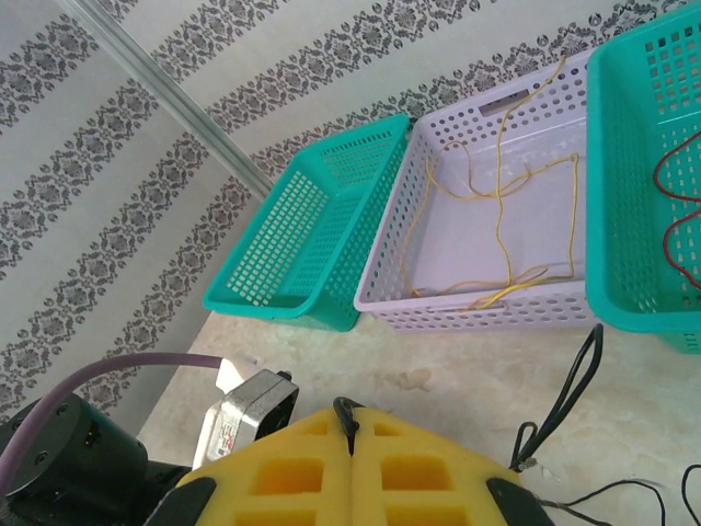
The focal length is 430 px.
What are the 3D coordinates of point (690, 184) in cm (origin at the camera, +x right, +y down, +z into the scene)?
(32.4, -7.9, 40.6)

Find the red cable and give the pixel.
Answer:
[667,192]

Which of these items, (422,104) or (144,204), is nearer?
(422,104)

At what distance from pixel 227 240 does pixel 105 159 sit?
0.937 ft

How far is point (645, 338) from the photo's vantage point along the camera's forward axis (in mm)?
354

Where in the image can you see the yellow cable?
(570, 219)

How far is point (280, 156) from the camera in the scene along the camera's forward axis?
3.048ft

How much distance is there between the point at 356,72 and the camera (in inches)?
26.97

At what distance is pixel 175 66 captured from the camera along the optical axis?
821 mm

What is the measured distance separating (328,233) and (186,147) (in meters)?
0.393

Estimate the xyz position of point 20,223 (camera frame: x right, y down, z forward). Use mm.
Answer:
(-533, -72, 687)

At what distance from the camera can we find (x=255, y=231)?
2.351 ft

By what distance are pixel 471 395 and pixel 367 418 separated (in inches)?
14.31

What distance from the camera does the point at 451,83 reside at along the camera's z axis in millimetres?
636

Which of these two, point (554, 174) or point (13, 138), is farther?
point (13, 138)

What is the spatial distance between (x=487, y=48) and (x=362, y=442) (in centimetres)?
62.3

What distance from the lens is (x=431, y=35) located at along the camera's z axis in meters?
0.590

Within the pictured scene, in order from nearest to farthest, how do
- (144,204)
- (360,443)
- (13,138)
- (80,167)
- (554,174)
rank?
(360,443)
(554,174)
(13,138)
(80,167)
(144,204)

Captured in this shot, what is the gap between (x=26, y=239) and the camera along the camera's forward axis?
2.269 feet
